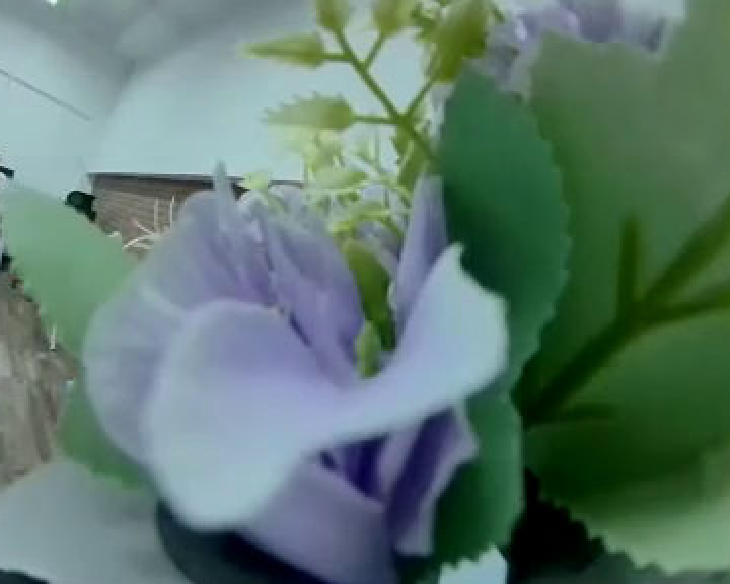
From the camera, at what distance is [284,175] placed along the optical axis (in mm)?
1210

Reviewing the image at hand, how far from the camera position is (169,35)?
2350 millimetres

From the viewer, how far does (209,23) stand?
6.605 ft

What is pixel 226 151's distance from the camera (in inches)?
57.41

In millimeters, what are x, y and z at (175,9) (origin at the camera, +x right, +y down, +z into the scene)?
(-1961, -2624, 1963)

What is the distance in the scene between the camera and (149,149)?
2037 mm

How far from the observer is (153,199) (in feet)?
6.754

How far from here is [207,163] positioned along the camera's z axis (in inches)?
60.19

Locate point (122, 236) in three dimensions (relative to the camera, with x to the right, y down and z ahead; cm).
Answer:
(-210.6, -40.1, 227.9)

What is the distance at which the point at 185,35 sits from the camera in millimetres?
2268

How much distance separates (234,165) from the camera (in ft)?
4.596
